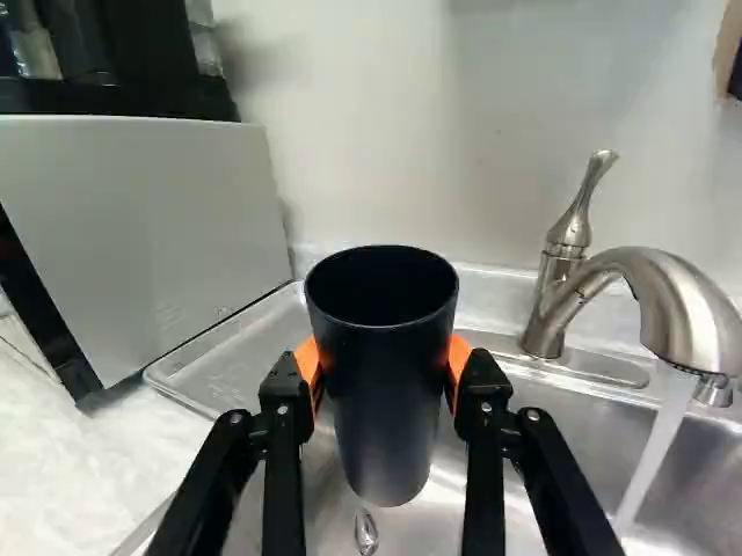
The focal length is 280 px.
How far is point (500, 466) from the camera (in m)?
0.10
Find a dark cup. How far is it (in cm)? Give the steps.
Position in the image: (379, 300)
Edges: (381, 246), (381, 505)
Apparent size = 505 - 246 = 259 px
Actual size ~ 16.5 cm
Depth = focal length * actual size / apparent size = 280 * 16.5 / 259 = 17.8 cm
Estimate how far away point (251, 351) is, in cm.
43.1
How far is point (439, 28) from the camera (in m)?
0.37
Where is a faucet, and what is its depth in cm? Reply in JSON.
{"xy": [691, 323], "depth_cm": 15.2}
